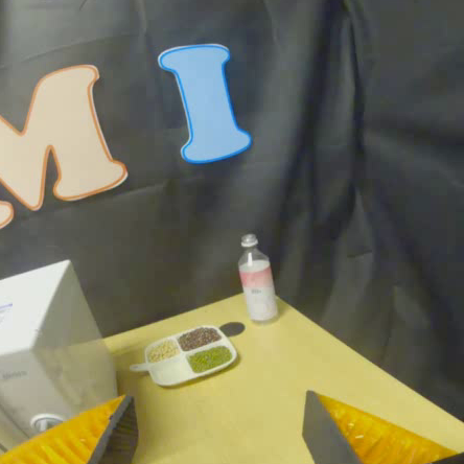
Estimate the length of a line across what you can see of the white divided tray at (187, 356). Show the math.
Actual size ≈ 15.7 cm
Opposite edges: (145, 370), (231, 342)
Size in pixels = √((231 − 145)² + (370 − 342)²) = 90 px
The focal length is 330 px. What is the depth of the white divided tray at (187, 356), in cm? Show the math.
Distance from the camera = focal length × actual size ÷ size in pixels = 330 × 15.7 ÷ 90 = 57.6 cm
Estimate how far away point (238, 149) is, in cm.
66.2
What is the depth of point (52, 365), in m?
0.264
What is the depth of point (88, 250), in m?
0.625
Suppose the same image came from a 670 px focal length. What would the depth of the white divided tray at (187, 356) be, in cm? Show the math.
Distance from the camera = focal length × actual size ÷ size in pixels = 670 × 15.7 ÷ 90 = 116.9 cm
